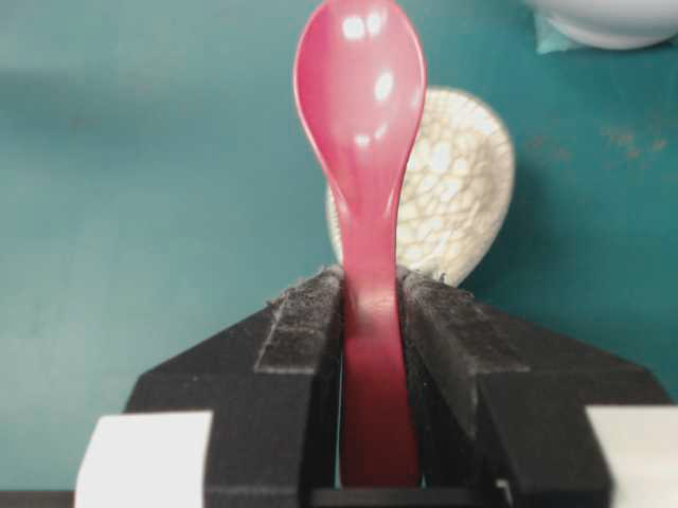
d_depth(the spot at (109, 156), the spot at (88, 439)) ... 6 centimeters
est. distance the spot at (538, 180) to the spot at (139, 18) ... 20 centimeters
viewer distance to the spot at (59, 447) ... 22 centimeters
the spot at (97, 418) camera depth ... 23 centimeters
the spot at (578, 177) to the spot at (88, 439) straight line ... 19 centimeters
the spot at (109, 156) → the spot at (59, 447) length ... 12 centimeters
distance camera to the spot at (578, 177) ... 25 centimeters
